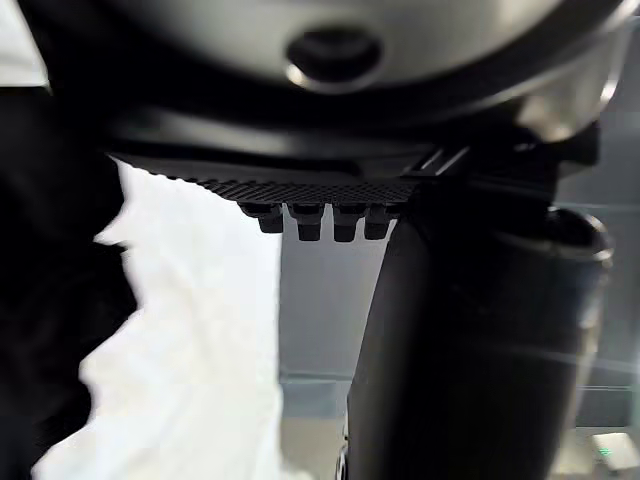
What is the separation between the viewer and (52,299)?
0.545 feet

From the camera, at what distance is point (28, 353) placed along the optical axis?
14.6cm

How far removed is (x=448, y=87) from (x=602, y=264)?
32 mm

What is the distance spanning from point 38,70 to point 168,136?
0.226 metres

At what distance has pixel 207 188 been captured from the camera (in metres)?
0.074

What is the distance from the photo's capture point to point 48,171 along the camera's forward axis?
169mm

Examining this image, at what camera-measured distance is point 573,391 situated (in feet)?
0.134

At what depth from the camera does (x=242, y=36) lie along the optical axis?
1.46 inches

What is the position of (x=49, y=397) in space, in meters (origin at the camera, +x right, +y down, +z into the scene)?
(-0.152, 0.076, 0.159)

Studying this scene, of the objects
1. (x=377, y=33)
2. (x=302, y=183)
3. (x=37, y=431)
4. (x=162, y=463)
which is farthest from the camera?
(x=162, y=463)

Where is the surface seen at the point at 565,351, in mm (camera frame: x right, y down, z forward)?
(32, 13, 40)

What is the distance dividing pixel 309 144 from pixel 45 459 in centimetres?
26.7

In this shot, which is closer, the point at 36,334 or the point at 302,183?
the point at 302,183

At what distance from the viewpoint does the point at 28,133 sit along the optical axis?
15.8 cm

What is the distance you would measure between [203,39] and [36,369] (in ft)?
0.635

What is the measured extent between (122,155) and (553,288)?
75mm

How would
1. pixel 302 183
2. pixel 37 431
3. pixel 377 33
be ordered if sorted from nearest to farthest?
1. pixel 377 33
2. pixel 302 183
3. pixel 37 431

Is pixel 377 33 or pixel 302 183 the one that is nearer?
pixel 377 33

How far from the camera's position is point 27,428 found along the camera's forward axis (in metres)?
0.142

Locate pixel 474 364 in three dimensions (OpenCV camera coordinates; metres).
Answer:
(0.020, 0.015, 0.042)

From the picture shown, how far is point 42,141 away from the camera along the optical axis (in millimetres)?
165

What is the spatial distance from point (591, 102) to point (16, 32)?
0.275 m

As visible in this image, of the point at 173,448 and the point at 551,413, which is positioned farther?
the point at 173,448
